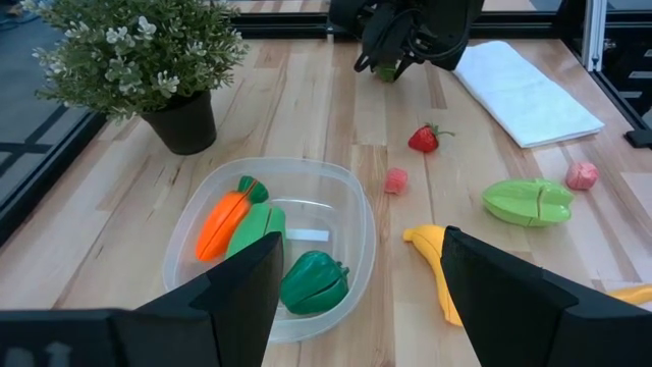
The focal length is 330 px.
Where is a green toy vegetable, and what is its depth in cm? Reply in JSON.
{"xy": [316, 281], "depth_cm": 25.5}
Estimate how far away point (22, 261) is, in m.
0.330
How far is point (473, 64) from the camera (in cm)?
52.6
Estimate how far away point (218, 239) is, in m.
0.301
